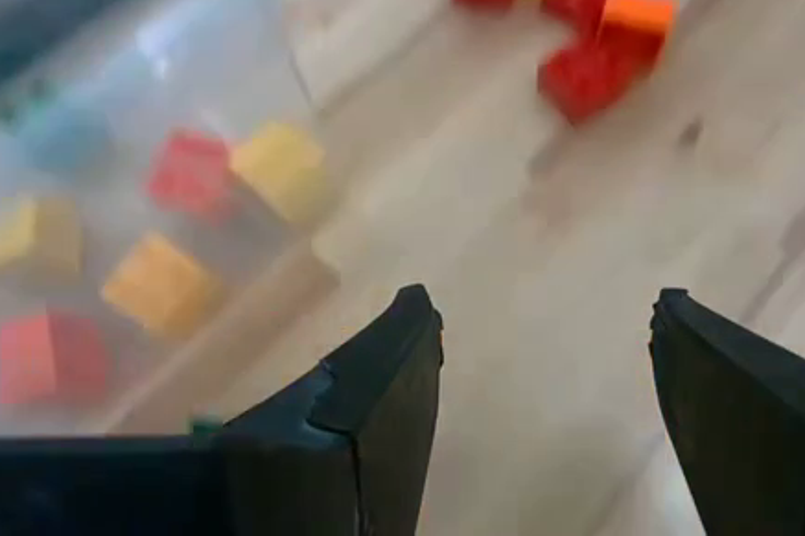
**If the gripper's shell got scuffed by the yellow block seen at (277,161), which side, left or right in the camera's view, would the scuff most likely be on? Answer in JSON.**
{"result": "left"}

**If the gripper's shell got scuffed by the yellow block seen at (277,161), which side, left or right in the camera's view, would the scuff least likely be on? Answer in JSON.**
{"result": "right"}

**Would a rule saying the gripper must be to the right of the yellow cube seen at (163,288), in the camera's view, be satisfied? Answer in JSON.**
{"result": "yes"}

